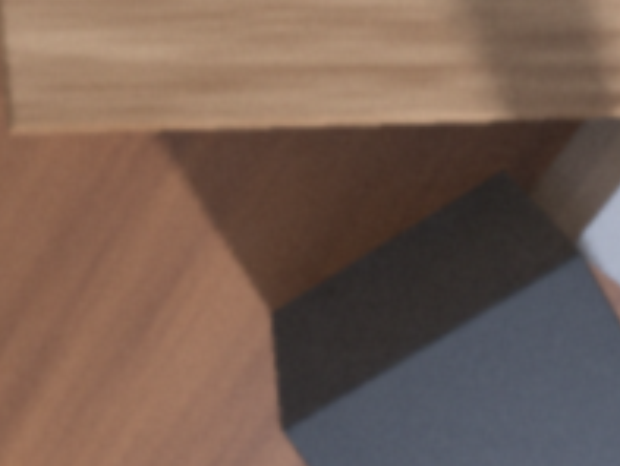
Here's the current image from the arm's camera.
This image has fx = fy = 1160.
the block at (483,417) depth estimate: 16.0 centimetres.
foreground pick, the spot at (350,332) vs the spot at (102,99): The spot at (102,99).
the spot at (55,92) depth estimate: 13.1 centimetres.
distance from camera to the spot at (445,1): 13.1 centimetres.
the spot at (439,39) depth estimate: 13.3 centimetres.
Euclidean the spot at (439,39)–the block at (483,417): 5.5 centimetres.
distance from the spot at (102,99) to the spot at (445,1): 4.0 centimetres.
